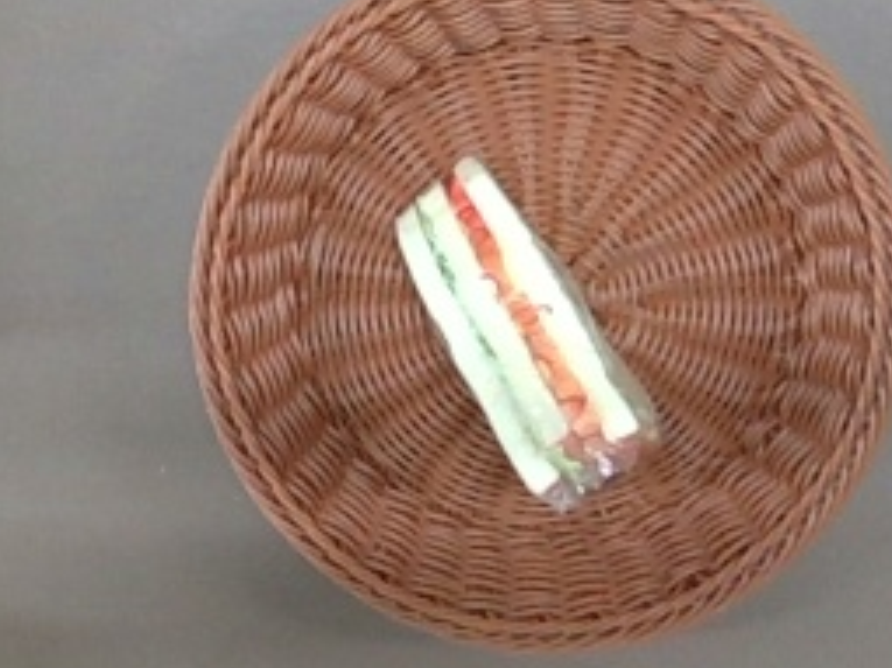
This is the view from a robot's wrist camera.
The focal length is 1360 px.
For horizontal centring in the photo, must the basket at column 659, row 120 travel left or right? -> left
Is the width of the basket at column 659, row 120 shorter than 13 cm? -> no
